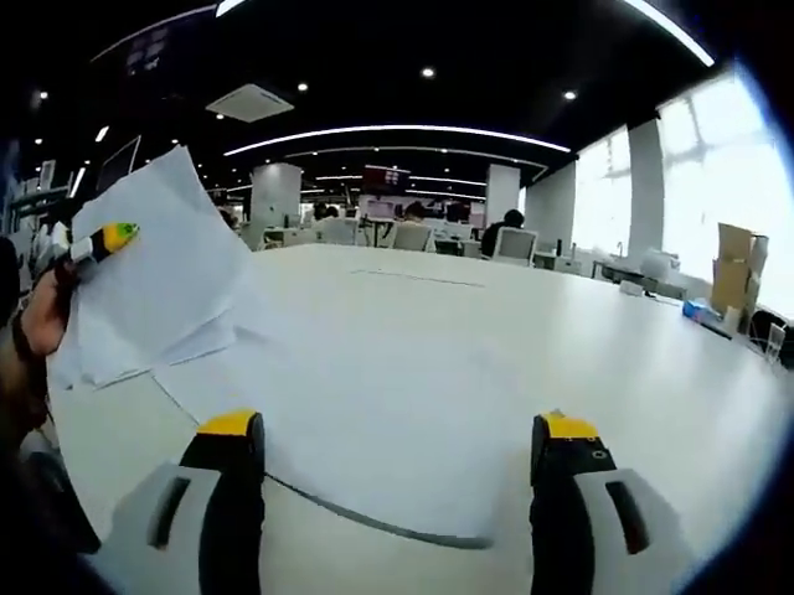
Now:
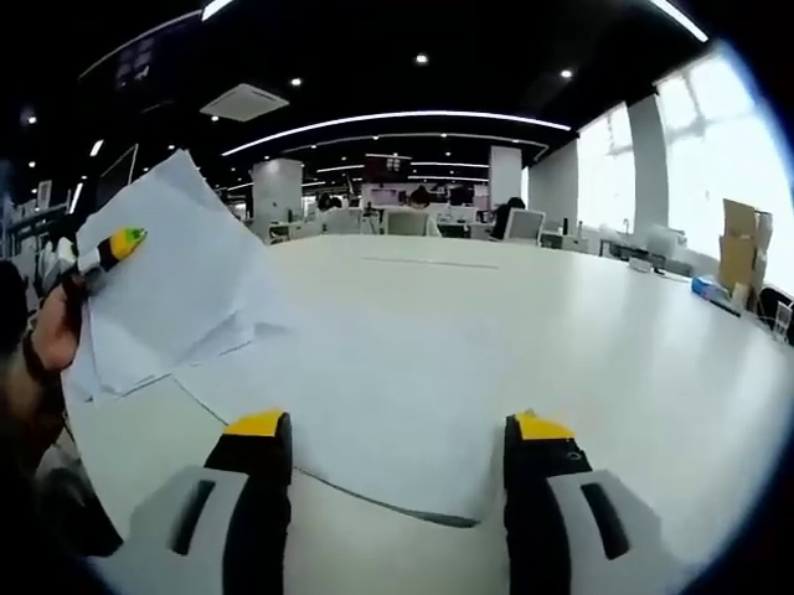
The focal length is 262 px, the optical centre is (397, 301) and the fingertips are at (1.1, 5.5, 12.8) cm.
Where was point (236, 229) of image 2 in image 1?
[225, 233]
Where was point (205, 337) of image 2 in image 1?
[187, 337]
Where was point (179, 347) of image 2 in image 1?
[160, 345]
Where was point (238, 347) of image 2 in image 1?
[219, 350]
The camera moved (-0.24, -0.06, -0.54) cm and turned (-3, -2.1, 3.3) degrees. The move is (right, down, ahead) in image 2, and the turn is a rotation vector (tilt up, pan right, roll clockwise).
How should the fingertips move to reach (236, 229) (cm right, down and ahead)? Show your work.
Match in image 1: (225, 233)
Lens distortion: too large to triangulate
Estimated depth ≈ 24.0 cm
Right of the camera ≈ -17.7 cm
Down from the camera ≈ -7.8 cm
From the fingertips = (right, down, depth) - fingertips = (-17.7, -7.8, 24.0) - (1.1, 5.5, 12.8) = (-18.8, -13.3, 11.2) cm
Between the fingers? no
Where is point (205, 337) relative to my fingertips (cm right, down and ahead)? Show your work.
Match in image 1: (187, 337)
Lens distortion: too large to triangulate
Estimated depth ≈ 18.8 cm
Right of the camera ≈ -17.3 cm
Down from the camera ≈ 3.3 cm
From the fingertips = (right, down, depth) - fingertips = (-17.3, 3.3, 18.8) - (1.1, 5.5, 12.8) = (-18.4, -2.2, 6.0) cm
Between the fingers? no
